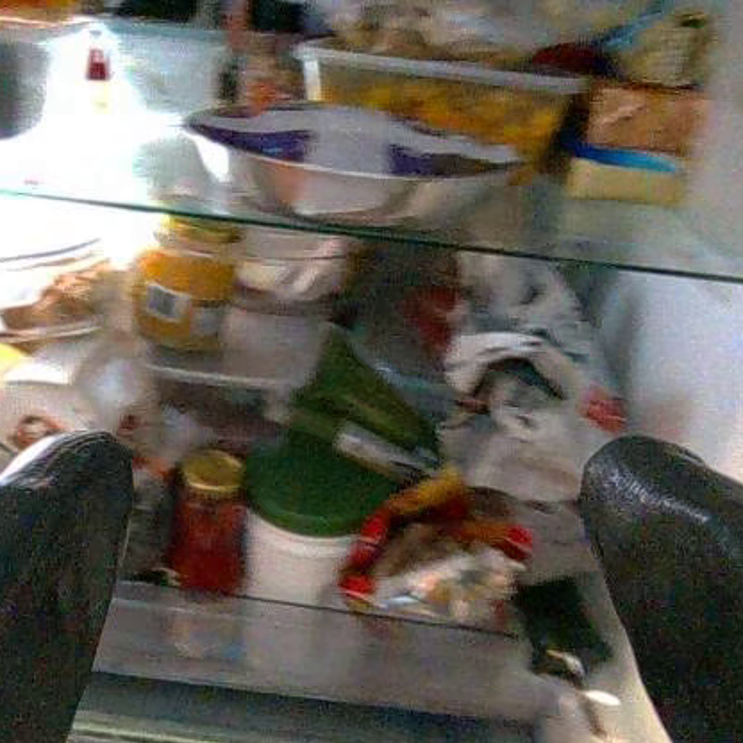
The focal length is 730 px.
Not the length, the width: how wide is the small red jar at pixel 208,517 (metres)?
0.045 meters
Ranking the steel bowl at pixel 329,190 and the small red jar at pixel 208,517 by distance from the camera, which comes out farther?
The small red jar
